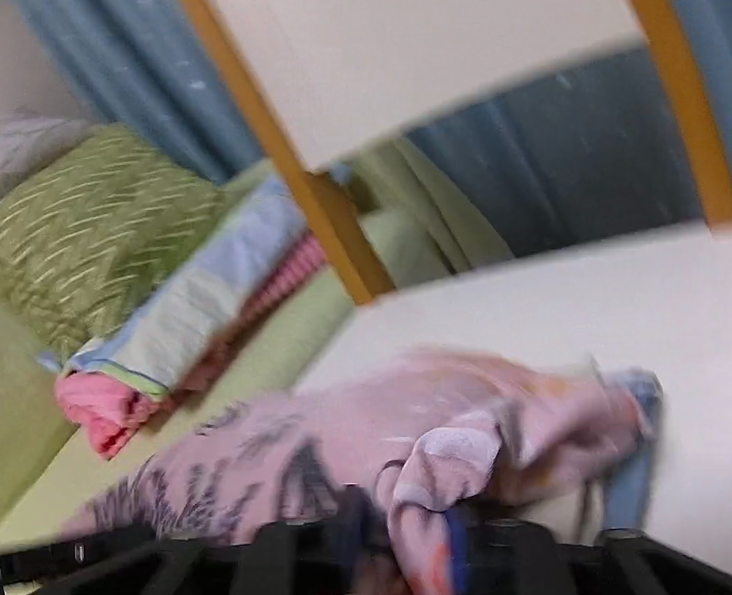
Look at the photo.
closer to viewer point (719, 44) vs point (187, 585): Point (187, 585).
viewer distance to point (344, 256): 52.5 centimeters.
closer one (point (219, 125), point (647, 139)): Point (647, 139).
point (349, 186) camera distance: 82.6 centimeters.
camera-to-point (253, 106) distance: 48.5 centimeters.
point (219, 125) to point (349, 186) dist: 44.9 centimeters.
